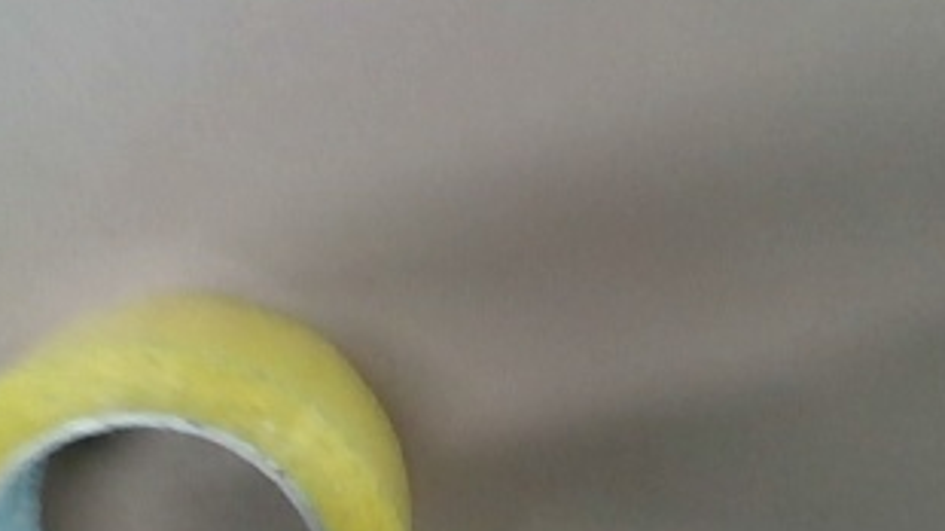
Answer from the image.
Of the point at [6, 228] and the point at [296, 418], the point at [296, 418] is higher.
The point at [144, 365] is 6.3 centimeters above the table.
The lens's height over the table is 27.8 centimeters.
